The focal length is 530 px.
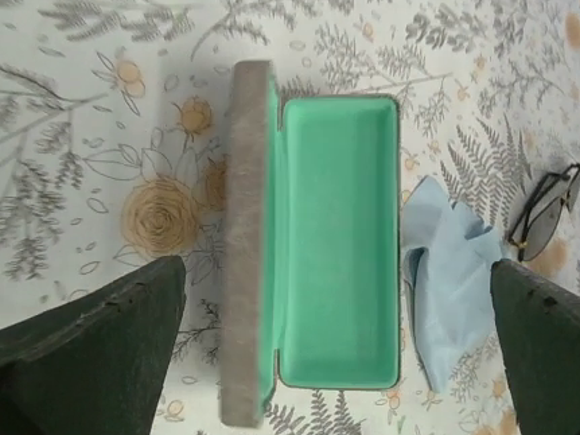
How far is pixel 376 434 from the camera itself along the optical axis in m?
0.346

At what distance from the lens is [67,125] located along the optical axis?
0.240m

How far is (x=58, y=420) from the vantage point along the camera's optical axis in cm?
8.9

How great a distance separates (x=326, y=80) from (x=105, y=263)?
6.70 inches

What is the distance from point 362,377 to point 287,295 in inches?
2.33

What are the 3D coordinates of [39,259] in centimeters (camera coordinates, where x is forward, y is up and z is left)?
(23.3, -1.7, 10.5)

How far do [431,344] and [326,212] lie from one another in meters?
0.147

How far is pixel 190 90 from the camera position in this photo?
27.4 cm

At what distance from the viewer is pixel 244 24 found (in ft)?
0.962

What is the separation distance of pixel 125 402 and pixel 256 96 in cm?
14.1

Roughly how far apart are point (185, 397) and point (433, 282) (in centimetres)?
18.9

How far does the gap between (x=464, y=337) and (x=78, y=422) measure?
341 mm

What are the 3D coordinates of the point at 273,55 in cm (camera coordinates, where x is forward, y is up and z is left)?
(30.4, 9.4, 0.9)

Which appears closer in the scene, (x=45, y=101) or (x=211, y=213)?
(x=45, y=101)

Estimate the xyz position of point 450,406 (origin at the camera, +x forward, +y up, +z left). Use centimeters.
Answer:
(39.3, -14.3, -12.2)

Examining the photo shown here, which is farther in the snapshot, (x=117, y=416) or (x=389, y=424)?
(x=389, y=424)

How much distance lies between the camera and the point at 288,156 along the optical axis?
282mm

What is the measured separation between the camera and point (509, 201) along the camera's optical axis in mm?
446

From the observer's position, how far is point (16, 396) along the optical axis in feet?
0.255

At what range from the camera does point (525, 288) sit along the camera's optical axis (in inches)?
4.58

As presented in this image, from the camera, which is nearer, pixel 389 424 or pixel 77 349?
pixel 77 349

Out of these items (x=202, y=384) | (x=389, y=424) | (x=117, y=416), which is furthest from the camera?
(x=389, y=424)

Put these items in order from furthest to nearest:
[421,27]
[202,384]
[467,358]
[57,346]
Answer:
[467,358], [421,27], [202,384], [57,346]
